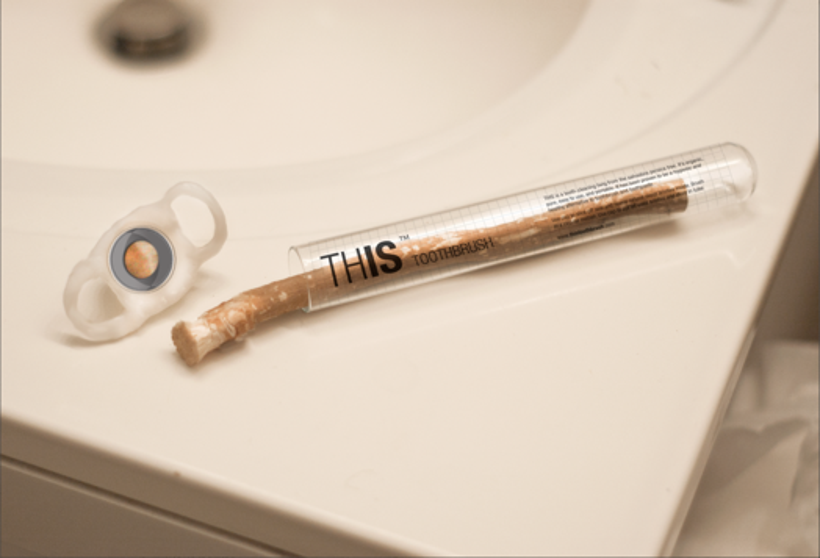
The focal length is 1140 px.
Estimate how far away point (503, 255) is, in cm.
34.7
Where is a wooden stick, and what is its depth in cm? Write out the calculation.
Pixel: (410, 250)
Edge pixels: (171, 335), (683, 185)
Apparent span = sqrt((683 - 171)**2 + (335 - 185)**2) = 534 px
True span ~ 15.8 cm
Distance = focal length * true span / apparent span = 1140 * 15.8 / 534 = 33.7 cm
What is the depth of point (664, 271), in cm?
34.4
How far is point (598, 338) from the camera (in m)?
0.328
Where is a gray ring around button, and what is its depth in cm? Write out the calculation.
Pixel: (160, 252)
Edge pixels: (108, 258), (174, 261)
Apparent span = sqrt((174 - 108)**2 + (261 - 258)**2) = 66 px
True span ~ 1.9 cm
Distance = focal length * true span / apparent span = 1140 * 1.9 / 66 = 32.8 cm
